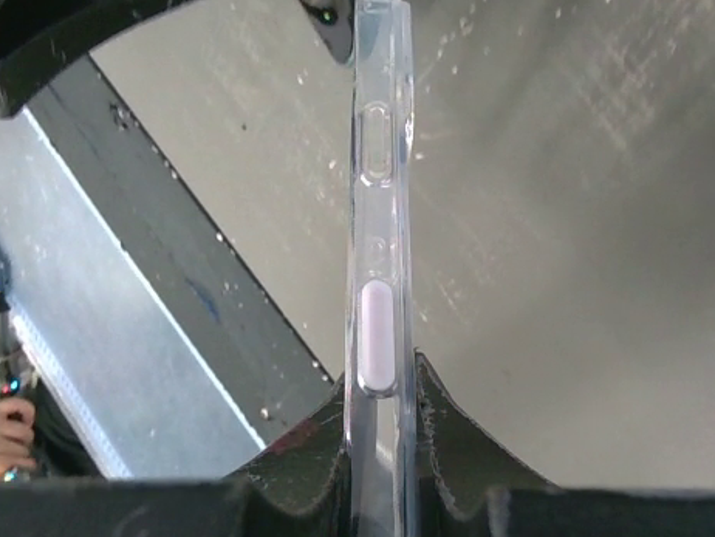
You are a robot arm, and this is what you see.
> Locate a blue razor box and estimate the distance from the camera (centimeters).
This image doesn't seem to have a blue razor box in it.
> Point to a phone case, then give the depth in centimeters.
<381, 218>, 9.7 centimeters
